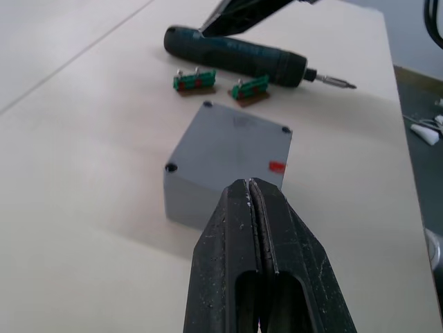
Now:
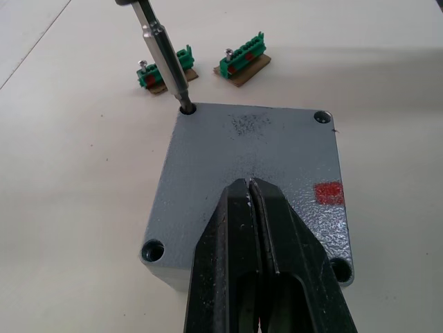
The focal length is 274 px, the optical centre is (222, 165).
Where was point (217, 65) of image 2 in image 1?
[231, 88]
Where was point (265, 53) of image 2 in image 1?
[266, 90]
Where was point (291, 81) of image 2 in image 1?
[280, 114]
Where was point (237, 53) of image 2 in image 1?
[247, 84]
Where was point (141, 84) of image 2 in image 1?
[174, 87]
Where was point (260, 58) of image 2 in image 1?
[262, 93]
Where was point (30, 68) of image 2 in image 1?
[92, 52]
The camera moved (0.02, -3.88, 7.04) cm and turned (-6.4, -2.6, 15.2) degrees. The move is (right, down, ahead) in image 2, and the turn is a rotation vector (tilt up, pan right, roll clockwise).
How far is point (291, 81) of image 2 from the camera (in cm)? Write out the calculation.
In image 1: (280, 114)
Lens distortion: small
Corrected for the turn = (280, 114) rotated by (6.4, 2.6, -15.2) degrees = (275, 65)
Disparity in x = 275 - 291 = -16 px
Pixels from centre = 275 - 222 = 53 px
Depth = (focal length · move right - pixels from centre · move ahead) / disparity = (274 · 0.02 - 53 · 7.04) / (-16) = (5.48 - 373.12) / (-16) = -367.64 / (-16) = 23.0 cm
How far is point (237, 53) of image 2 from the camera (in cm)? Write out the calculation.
In image 1: (247, 84)
Lens distortion: small
Corrected for the turn = (247, 84) rotated by (6.4, 2.6, -15.2) degrees = (233, 44)
Disparity in y = 44 - 53 = -9 px, too small to triangulate
Estimated depth ≈ 21.8 cm
